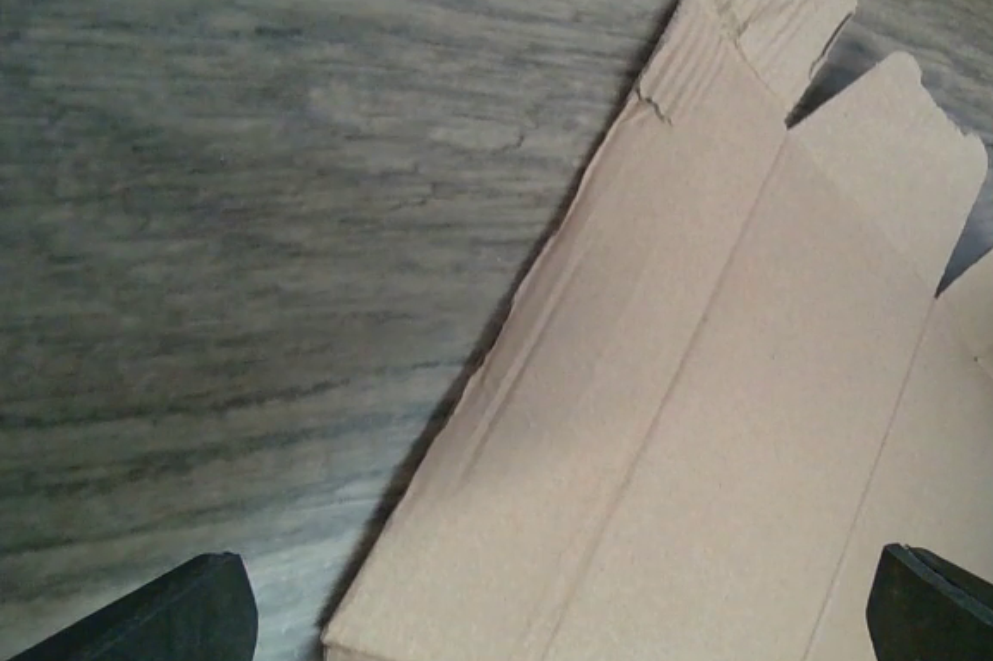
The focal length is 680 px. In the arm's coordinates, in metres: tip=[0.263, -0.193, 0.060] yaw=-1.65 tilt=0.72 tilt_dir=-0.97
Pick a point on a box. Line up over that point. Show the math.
Box: pixel (728, 395)
Where the gripper would land: (417, 513)
Offset right in the image ≈ 0.092 m
Offset up in the image ≈ 0.019 m
Image right, in the arm's axes = (cos(yaw), sin(yaw)) = (cos(-1.65), sin(-1.65)) = (-0.079, -0.997)
Image up, in the arm's axes = (-sin(yaw), cos(yaw)) = (0.997, -0.079)
Move = offset right × image right + offset up × image up = 0.092 × (-0.079, -0.997) + 0.019 × (0.997, -0.079) = (0.012, -0.093) m
Goal = tip + move = (0.263, -0.193) + (0.012, -0.093) = (0.275, -0.286) m
Distance to move = √(0.012² + (-0.093)²) = 0.094 m
Lined up to begin with (within 0.02 m)? 0.094 ≥ 0.02, so no
